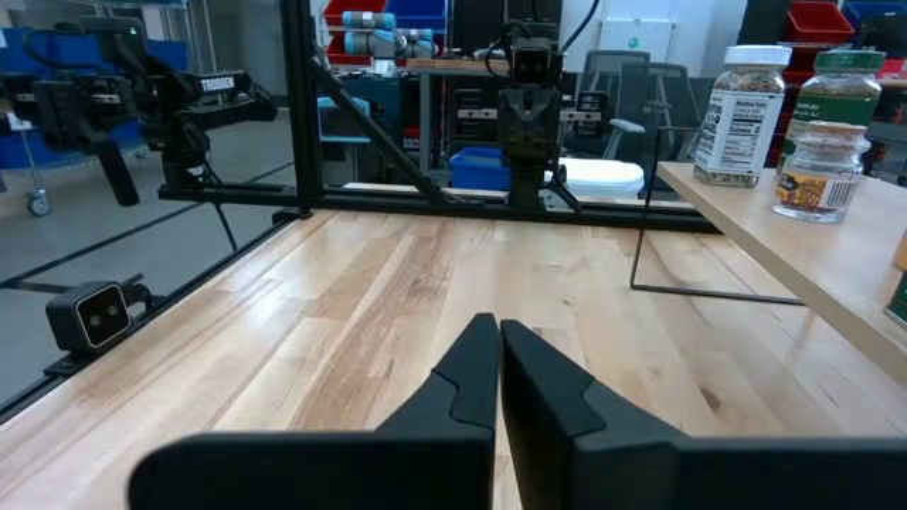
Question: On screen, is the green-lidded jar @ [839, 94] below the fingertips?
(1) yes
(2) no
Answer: 2

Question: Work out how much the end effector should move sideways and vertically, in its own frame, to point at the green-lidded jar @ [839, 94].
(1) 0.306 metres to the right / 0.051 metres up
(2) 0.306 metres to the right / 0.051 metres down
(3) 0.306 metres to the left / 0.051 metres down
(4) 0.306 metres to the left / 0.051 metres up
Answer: 1

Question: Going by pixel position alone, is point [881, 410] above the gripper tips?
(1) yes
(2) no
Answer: 2

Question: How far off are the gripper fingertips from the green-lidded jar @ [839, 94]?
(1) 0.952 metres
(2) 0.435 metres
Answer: 2

